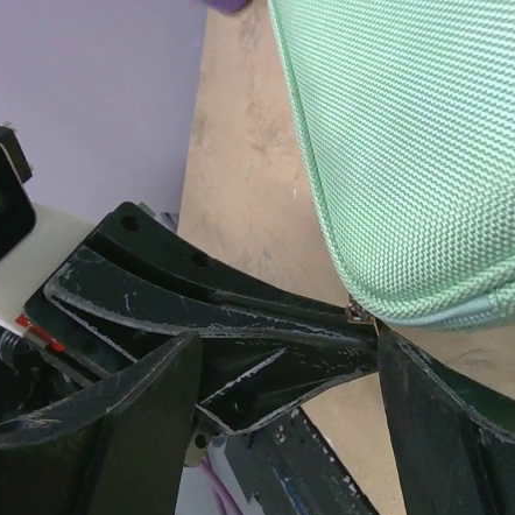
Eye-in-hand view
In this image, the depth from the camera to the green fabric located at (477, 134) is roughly 98 mm.
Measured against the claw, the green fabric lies right.
